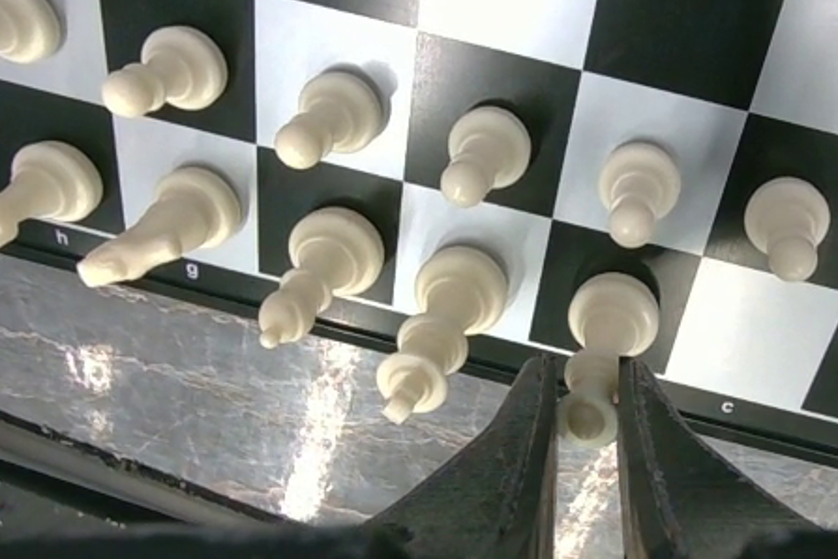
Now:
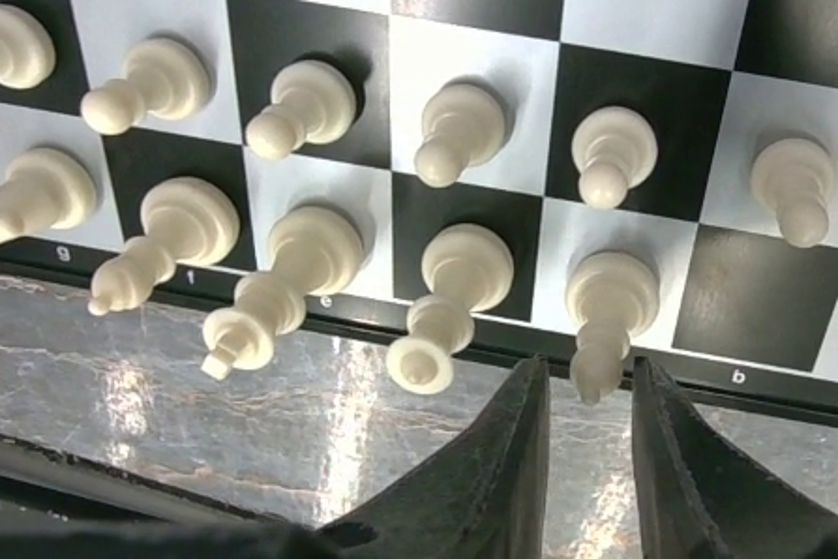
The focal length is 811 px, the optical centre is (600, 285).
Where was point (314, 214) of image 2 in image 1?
[467, 255]
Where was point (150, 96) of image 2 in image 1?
[334, 131]
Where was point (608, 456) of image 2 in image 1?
hidden
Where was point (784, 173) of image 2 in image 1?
out of view
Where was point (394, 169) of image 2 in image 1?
[555, 218]
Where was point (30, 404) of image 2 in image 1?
[110, 411]
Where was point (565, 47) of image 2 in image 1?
[752, 117]
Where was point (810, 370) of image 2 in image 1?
out of view
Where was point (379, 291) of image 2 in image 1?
[515, 333]
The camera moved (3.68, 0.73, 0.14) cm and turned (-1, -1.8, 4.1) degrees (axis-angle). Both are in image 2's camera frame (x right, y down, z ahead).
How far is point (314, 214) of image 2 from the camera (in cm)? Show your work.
In image 1: (467, 255)
Lens distortion: small
With the camera's turn undone = (467, 255) rotated by (1, 1.8, -4.1) degrees = (491, 250)
Shift in x = 491 - 314 = 177 px
Pixels from centre = 491 - 600 = -109 px
Depth = (focal length * move right - pixels from centre * move ahead) / shift = (811 * 3.68 - (-109) * 0.14) / 177 = (2984.48 - (-15.26)) / 177 = 2999.74 / 177 = 16.9 cm
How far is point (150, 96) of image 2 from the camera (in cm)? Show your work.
In image 1: (334, 131)
Lens distortion: small
With the camera's turn undone = (334, 131) rotated by (1, 1.8, -4.1) degrees = (350, 136)
Shift in x = 350 - 150 = 200 px
Pixels from centre = 350 - 600 = -250 px
Depth = (focal length * move right - pixels from centre * move ahead) / shift = (811 * 3.68 - (-250) * 0.14) / 200 = (2984.48 - (-35)) / 200 = 3019.48 / 200 = 15.1 cm
